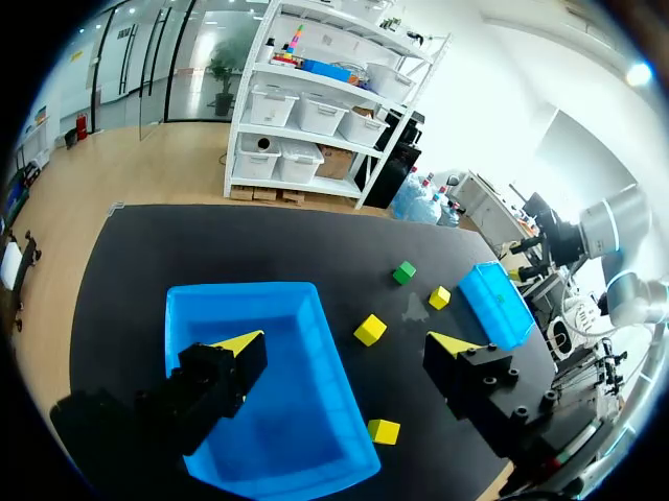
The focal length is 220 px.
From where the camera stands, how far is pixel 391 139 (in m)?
1.454

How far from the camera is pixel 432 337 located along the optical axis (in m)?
0.100

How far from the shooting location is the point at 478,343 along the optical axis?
38.9 cm

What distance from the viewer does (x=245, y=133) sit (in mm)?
1135

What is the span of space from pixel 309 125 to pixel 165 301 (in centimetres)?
133.2

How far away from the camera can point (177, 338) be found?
168 millimetres

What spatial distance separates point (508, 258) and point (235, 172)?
90.31 inches

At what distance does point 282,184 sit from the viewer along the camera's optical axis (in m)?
1.467

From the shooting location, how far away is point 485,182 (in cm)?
230.0

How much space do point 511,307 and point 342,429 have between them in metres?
0.557

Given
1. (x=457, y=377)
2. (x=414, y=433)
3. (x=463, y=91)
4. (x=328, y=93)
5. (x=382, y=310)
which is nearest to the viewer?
(x=457, y=377)

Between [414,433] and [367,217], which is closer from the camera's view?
[414,433]

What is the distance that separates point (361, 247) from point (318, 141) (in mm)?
1127

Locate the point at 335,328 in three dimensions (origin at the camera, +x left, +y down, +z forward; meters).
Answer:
(0.014, 0.105, 0.303)

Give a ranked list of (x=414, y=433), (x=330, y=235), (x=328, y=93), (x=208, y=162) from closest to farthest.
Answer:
(x=414, y=433), (x=330, y=235), (x=328, y=93), (x=208, y=162)

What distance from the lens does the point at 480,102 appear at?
188.1cm

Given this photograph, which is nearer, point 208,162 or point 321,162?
point 321,162

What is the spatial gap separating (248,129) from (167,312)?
128.3 centimetres

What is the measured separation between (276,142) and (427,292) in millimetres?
1370

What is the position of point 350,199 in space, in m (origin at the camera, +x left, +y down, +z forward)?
(-0.054, -0.495, 1.932)

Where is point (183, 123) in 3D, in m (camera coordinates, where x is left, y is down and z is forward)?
(2.093, -1.709, 1.892)

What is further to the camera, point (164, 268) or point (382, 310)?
point (382, 310)

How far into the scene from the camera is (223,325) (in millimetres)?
237
